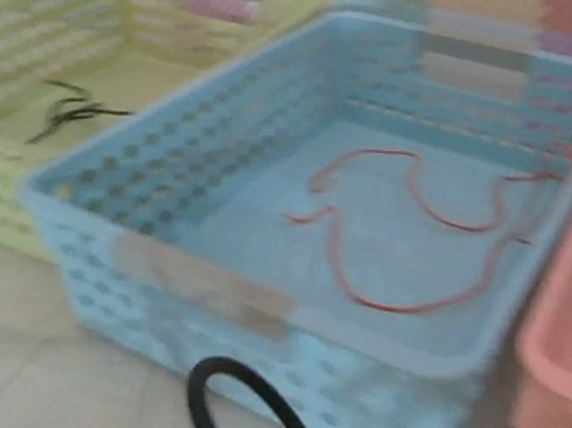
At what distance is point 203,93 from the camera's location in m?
0.383

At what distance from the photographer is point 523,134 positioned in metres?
0.446

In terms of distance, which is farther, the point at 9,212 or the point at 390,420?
the point at 9,212

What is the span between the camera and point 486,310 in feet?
1.123

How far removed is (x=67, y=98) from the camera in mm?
547

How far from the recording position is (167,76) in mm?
595

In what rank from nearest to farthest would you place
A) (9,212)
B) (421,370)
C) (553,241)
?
(421,370), (553,241), (9,212)

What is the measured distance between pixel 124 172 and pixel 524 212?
0.790 ft

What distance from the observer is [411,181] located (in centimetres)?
44.9

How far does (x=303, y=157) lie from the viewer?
47.5cm

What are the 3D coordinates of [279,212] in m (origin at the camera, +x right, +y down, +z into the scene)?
(-0.004, -0.001, 0.419)

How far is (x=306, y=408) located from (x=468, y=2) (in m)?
0.363

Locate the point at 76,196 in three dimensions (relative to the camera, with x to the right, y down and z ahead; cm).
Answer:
(-9.7, -0.8, 32.2)

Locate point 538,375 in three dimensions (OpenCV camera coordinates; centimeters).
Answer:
(7.8, 5.0, 20.0)

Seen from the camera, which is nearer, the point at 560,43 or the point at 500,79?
the point at 500,79

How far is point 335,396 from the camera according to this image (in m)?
0.248

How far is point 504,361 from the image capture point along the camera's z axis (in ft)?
1.032

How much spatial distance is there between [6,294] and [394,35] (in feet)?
0.972

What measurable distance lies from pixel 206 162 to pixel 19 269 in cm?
12.0

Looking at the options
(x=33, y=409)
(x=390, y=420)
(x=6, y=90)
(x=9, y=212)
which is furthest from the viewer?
(x=6, y=90)

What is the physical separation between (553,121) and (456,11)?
0.135 m

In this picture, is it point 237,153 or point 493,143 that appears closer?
point 237,153
